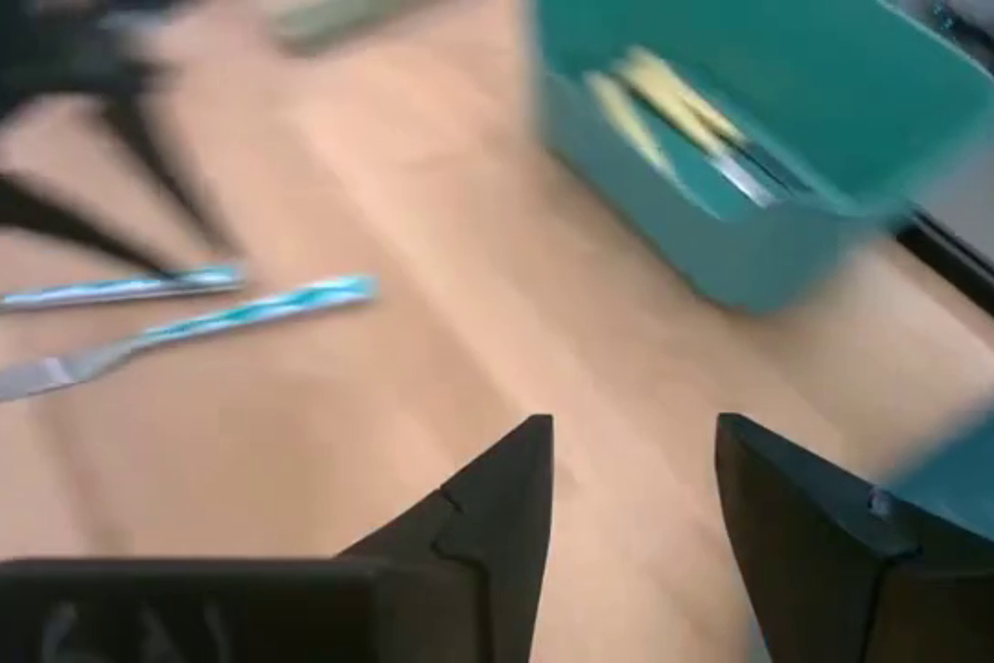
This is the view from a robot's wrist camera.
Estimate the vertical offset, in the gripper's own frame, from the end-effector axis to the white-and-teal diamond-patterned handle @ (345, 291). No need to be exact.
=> You'd move 44mm down.
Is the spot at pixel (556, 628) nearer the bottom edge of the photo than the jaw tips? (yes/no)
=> Yes.
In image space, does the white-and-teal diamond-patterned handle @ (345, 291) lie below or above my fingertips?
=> The white-and-teal diamond-patterned handle @ (345, 291) appears above the fingertips in the photo.
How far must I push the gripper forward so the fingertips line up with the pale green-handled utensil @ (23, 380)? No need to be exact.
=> About 174mm along the axis.
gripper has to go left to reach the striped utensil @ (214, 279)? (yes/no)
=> Yes
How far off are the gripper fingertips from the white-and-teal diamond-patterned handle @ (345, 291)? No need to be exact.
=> My estimate: 286mm.
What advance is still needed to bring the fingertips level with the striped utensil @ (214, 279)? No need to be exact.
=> 235mm ahead.
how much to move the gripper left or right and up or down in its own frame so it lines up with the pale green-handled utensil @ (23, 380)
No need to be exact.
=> The gripper should go 291mm left and 71mm down.
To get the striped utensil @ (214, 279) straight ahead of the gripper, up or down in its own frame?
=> It's down in the gripper's frame.
